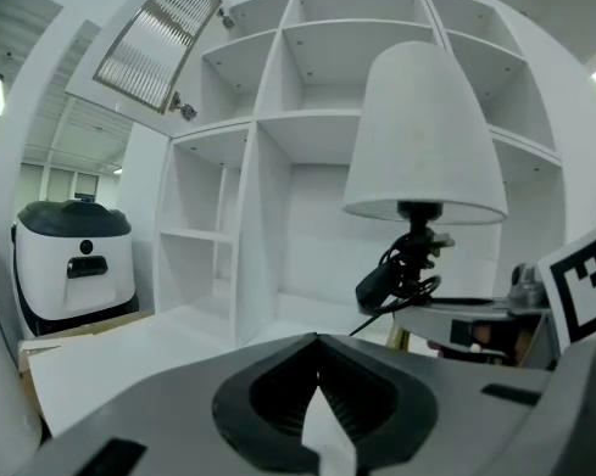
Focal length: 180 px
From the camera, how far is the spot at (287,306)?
Around 56.6 centimeters
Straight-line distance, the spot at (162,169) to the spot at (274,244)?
Around 37.5 centimeters
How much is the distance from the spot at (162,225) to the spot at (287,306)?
Around 43.2 centimeters
